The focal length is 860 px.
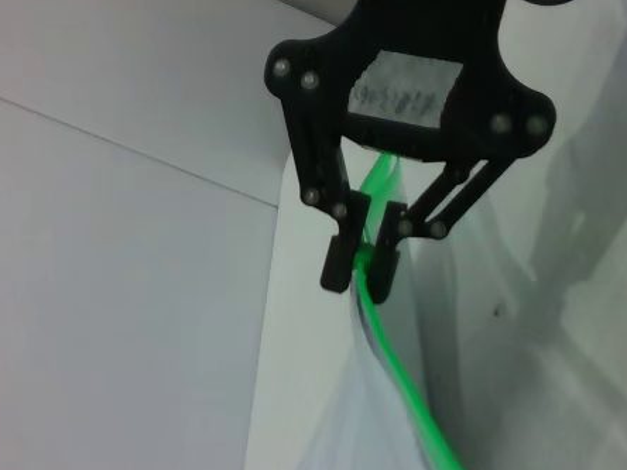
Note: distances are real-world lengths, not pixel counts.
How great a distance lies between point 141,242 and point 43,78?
0.587ft

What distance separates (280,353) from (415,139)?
16.57 inches

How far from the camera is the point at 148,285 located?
69.5 cm

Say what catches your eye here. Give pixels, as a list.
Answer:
- zipper [441,463]

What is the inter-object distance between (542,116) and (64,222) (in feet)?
1.725

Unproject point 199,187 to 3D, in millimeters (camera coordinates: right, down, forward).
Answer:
(-103, -44, 776)

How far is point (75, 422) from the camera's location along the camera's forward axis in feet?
1.978

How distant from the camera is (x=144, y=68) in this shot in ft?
2.688

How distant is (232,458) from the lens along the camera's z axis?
0.644 m

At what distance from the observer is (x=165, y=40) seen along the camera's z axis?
85.3 cm

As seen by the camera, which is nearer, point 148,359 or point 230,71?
point 148,359

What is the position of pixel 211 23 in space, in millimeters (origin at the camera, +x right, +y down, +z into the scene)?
(-106, -219, 896)

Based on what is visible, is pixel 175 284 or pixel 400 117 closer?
pixel 400 117

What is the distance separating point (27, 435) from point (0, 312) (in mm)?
97

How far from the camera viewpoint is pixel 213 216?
766 millimetres

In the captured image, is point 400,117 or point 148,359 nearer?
point 400,117

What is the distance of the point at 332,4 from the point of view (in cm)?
96.3

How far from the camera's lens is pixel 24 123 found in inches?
28.50
